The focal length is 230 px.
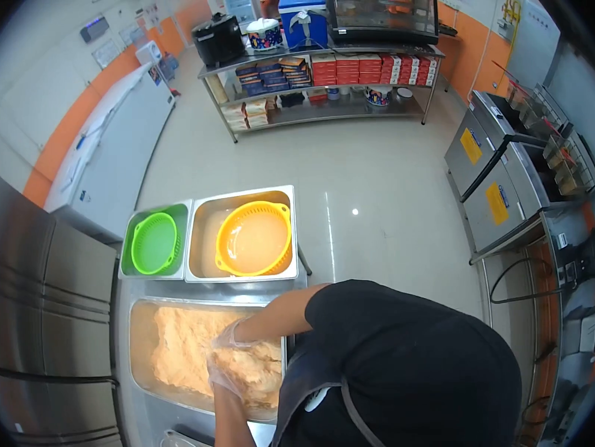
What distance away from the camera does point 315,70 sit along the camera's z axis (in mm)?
1479

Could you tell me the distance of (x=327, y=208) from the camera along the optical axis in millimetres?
1824

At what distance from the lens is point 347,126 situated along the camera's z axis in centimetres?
204.4

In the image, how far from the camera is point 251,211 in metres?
0.653

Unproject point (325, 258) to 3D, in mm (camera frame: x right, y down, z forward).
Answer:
(201, 253, 1640)

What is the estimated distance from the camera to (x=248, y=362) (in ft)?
1.593

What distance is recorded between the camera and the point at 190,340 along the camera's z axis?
0.611m

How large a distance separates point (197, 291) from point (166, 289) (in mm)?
117

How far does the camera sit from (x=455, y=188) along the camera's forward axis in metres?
1.565

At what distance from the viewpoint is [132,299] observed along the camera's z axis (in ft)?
2.046

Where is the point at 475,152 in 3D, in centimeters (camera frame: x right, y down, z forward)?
(118.9, -47.7, 111.9)

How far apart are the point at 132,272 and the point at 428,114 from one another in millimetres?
2547

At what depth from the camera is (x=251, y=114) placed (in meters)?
1.840

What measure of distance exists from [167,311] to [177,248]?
218 millimetres

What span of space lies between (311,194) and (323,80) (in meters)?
0.940

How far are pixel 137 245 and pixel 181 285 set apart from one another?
8.88 inches

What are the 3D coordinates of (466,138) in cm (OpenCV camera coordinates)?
(117.8, -59.1, 117.7)

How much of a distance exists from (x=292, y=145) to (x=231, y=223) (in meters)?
1.590
